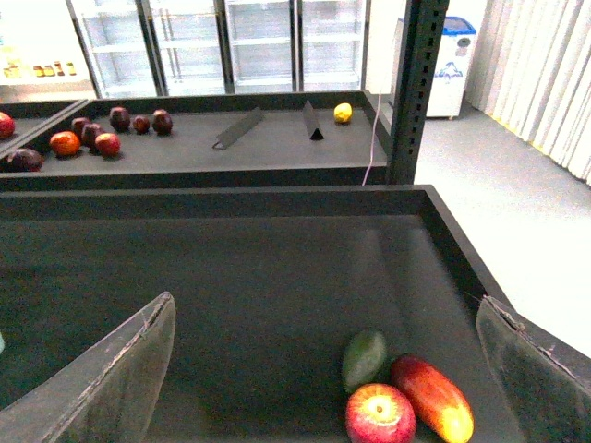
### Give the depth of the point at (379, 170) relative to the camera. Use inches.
Approx. 36.9 in

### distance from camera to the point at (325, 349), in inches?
Approx. 22.1 in

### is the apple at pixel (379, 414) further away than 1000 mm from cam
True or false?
False

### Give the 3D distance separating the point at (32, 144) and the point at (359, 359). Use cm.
Approx. 123.6 cm

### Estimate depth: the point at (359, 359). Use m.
Approx. 0.495 m

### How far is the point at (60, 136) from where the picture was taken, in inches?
Approx. 47.3 in

